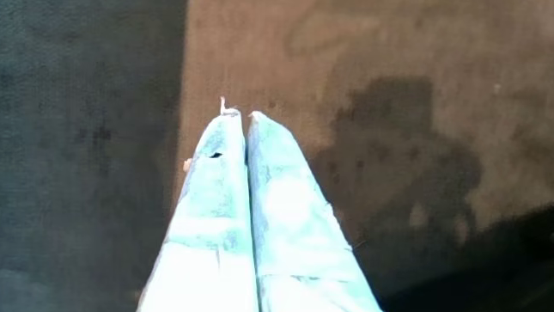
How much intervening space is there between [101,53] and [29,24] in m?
0.067

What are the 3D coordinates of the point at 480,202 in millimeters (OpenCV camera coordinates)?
(189, 45, 560)

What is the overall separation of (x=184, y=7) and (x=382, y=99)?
194mm

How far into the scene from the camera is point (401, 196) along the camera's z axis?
549mm

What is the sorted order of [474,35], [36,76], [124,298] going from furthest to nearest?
[124,298], [474,35], [36,76]

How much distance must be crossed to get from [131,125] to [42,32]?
11.3 centimetres

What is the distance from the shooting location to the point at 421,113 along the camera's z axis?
0.526 metres

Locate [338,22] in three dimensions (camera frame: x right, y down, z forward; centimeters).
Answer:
(5.1, -11.3, 49.2)

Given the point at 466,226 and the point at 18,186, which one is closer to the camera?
the point at 18,186

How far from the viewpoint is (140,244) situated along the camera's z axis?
535 mm

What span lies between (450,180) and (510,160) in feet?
0.184

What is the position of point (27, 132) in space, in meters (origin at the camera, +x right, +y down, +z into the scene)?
(-0.231, -0.021, 0.485)

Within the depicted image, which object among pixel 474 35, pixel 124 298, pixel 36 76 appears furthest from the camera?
pixel 124 298

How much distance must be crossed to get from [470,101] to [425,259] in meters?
0.159

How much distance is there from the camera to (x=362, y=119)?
0.521 m

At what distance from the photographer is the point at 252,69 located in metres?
0.495

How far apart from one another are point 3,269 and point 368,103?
389 millimetres

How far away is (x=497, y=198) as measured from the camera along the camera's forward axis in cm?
56.0

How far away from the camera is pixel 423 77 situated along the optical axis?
516 millimetres

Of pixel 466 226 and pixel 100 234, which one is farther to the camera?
pixel 466 226

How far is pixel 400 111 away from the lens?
1.716ft

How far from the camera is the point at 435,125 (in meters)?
0.531

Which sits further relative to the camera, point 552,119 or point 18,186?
point 552,119
